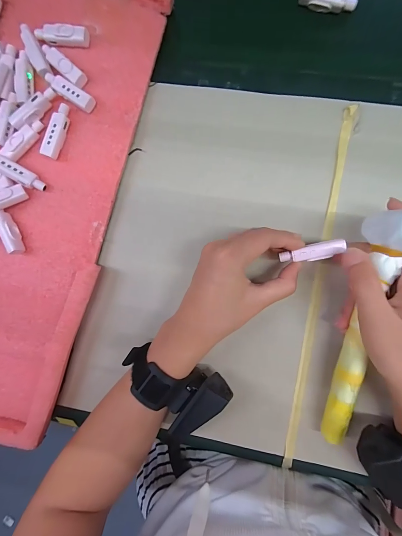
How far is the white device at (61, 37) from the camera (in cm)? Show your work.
Opposite edges: (33, 32), (89, 37)
Physical size ≈ 5.9 cm
Size in the image = sqrt((89 - 33)^2 + (37 - 32)^2) = 56 px
Focal length ≈ 270 px
Distance = focal length * physical size / size in the image = 270 * 5.9 / 56 = 28.4 cm
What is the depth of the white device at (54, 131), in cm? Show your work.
Opposite edges: (66, 104), (47, 157)
Physical size ≈ 5.9 cm
Size in the image = sqrt((66 - 47)^2 + (157 - 104)^2) = 56 px
Distance = focal length * physical size / size in the image = 270 * 5.9 / 56 = 28.4 cm
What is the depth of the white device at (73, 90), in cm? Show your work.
Opposite edges: (44, 75), (94, 108)
Physical size ≈ 6.2 cm
Size in the image = sqrt((94 - 44)^2 + (108 - 75)^2) = 60 px
Distance = focal length * physical size / size in the image = 270 * 6.2 / 60 = 27.9 cm
